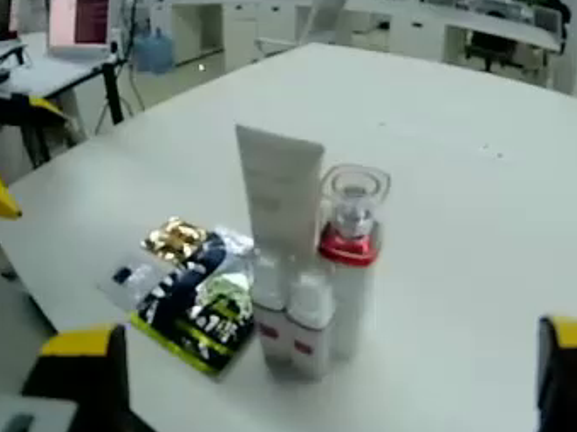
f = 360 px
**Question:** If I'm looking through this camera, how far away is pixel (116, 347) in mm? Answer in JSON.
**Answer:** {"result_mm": 97}

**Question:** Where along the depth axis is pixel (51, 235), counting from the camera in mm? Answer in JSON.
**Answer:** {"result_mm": 414}

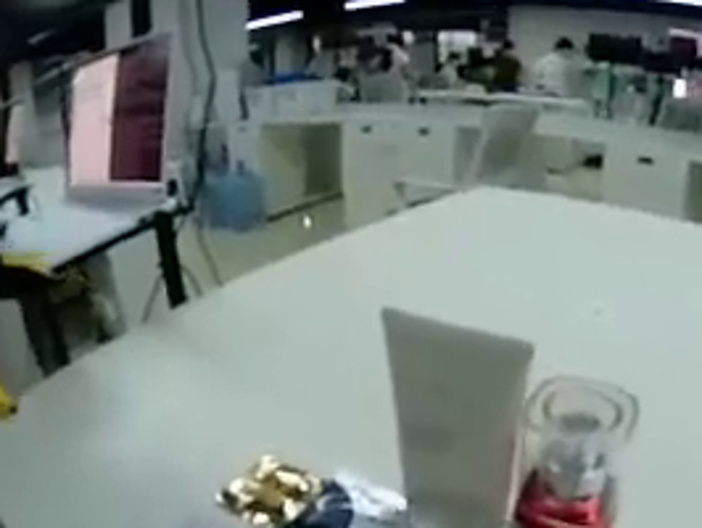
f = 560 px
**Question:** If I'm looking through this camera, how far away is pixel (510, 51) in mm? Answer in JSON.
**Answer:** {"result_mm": 5178}

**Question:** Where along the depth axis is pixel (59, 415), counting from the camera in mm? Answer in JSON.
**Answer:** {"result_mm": 514}

